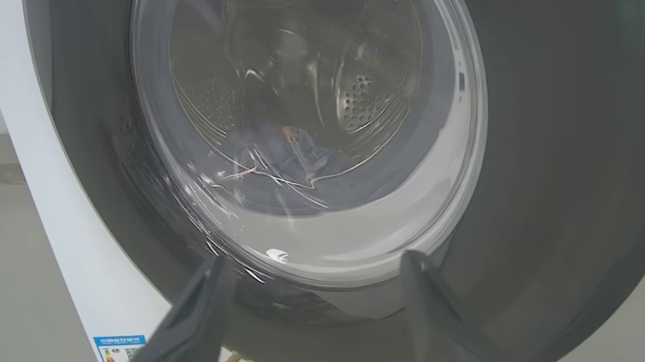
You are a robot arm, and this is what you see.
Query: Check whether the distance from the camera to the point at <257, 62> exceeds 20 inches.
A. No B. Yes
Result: A
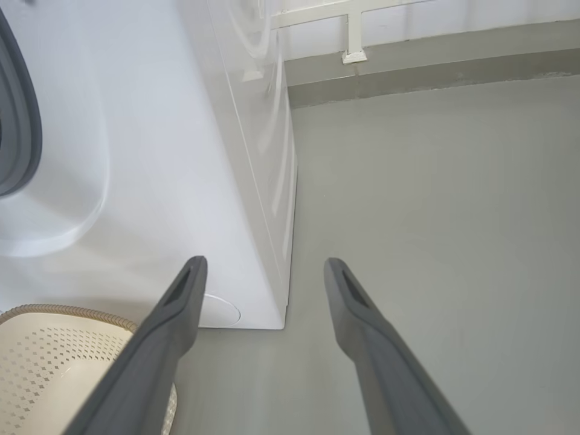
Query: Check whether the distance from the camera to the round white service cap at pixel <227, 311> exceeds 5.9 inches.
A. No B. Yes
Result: B
